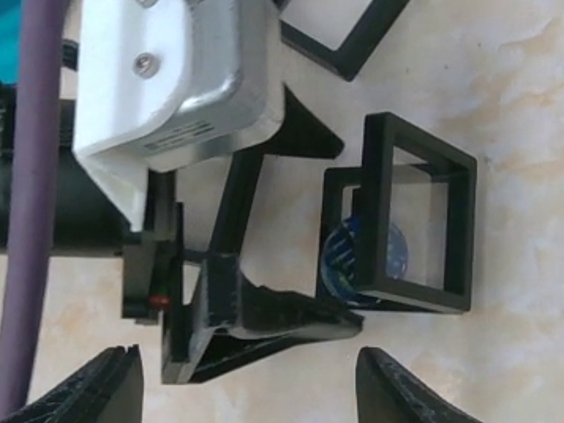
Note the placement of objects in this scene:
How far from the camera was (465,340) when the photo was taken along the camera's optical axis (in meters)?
0.31

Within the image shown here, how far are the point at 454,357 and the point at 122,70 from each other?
0.21 m

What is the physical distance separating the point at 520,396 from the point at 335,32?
0.20 m

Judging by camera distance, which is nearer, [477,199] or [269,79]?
[269,79]

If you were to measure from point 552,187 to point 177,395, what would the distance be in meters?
0.21

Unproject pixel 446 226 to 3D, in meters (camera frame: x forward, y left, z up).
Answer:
(0.308, -0.073, -0.007)

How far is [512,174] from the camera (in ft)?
1.03

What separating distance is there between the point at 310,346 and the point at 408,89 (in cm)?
13.7

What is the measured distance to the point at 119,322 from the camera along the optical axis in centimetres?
38.7

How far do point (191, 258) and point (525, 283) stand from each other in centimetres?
16.1

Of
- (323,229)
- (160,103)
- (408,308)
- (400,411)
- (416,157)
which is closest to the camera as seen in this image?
(400,411)

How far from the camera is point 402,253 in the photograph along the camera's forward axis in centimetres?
31.3

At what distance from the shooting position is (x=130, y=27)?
0.535 feet

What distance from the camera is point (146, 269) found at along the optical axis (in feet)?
0.76

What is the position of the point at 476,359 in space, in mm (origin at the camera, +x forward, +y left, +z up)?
(302, -86, -66)

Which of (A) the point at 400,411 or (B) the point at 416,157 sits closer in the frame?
(A) the point at 400,411

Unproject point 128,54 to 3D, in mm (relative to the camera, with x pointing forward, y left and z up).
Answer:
(161, 36, 36)

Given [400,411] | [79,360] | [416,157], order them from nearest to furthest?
[400,411] → [416,157] → [79,360]

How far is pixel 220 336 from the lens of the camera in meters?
0.25

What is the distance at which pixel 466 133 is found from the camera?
0.33m

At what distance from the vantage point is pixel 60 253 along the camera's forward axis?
0.768 ft

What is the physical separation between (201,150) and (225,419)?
21.0 cm

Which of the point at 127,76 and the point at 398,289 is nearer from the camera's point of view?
the point at 127,76
